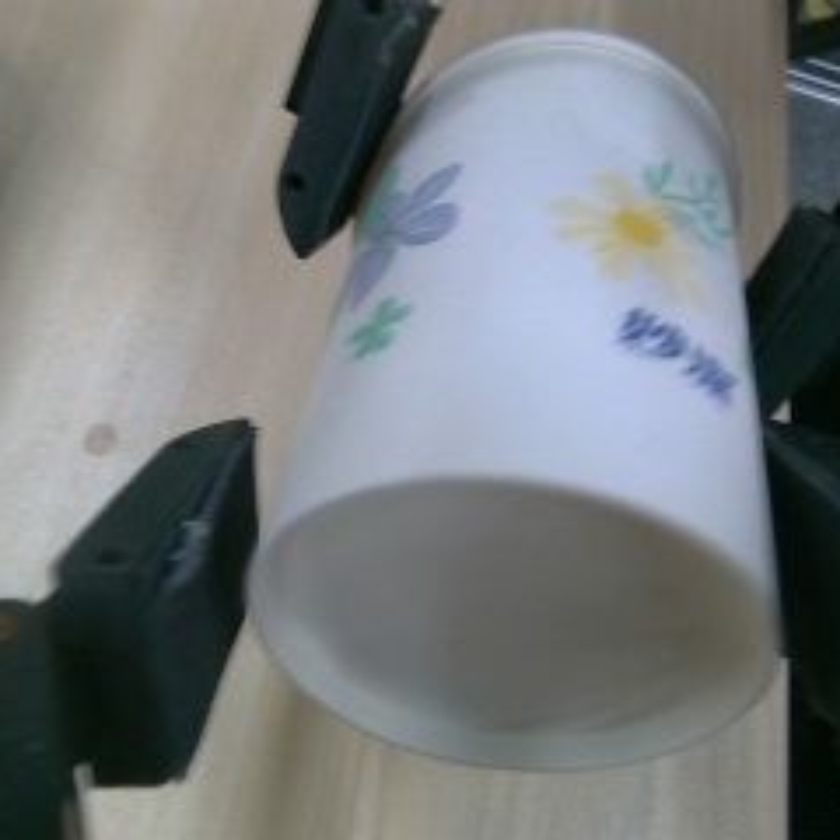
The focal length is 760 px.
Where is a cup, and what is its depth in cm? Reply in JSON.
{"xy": [523, 404], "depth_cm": 6.6}
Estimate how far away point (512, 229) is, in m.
0.08
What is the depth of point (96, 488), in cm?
14.7
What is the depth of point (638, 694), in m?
0.08
